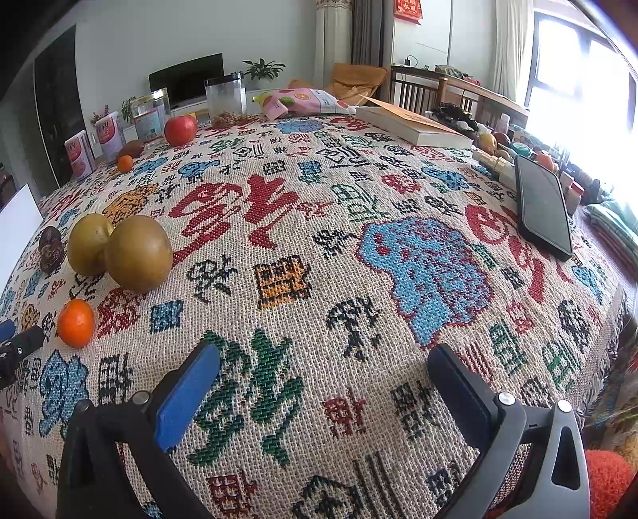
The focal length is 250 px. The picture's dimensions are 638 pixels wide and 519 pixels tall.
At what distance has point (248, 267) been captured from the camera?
14.8cm

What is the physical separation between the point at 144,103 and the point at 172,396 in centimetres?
55.5

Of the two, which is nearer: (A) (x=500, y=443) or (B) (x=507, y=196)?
(A) (x=500, y=443)

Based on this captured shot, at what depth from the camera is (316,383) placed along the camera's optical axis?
101mm

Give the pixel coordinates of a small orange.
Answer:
[76, 322]

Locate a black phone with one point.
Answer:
(544, 208)

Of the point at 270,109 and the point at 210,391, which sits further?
the point at 270,109

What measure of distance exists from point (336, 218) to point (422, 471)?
167 millimetres

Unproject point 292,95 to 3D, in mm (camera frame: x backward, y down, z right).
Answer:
(-399, -364, -62)

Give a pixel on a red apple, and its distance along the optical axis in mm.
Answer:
[180,130], 331 mm

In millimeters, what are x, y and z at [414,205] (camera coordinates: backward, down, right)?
(-198, -60, 81)

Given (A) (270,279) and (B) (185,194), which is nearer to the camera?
(A) (270,279)

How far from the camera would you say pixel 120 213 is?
202 mm

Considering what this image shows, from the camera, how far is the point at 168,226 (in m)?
0.179

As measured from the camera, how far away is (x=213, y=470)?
0.071 m

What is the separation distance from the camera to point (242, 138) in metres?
0.340

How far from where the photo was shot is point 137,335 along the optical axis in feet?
0.367

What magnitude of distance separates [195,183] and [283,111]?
284 millimetres

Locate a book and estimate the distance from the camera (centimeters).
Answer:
[415,126], 31.1 centimeters

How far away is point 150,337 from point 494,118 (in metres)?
3.350

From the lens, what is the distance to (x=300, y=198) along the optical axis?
20.3 cm
